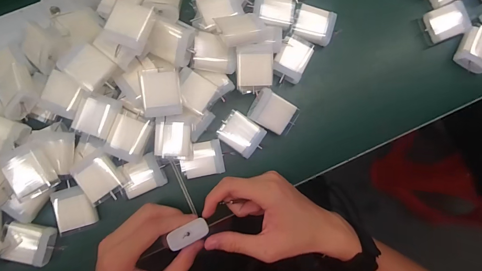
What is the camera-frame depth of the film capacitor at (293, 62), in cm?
37.2
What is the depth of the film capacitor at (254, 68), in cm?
35.1
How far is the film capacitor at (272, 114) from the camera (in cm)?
35.6
